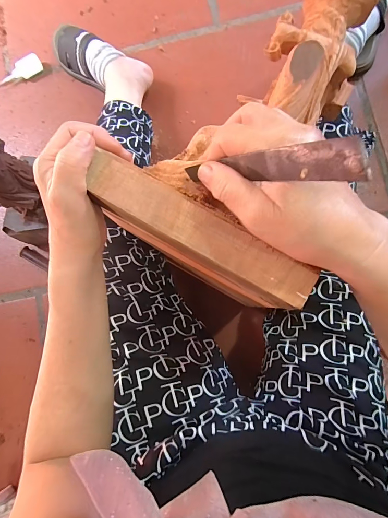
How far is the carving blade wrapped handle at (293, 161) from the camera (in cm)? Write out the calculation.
Edge pixels: (220, 162), (366, 150)
Real span ~ 8.9 cm
Span in the image = sqrt((366 - 220)**2 + (162 - 150)**2) = 146 px
Focal length ~ 310 px
Depth = focal length * real span / span in the image = 310 * 8.9 / 146 = 18.9 cm
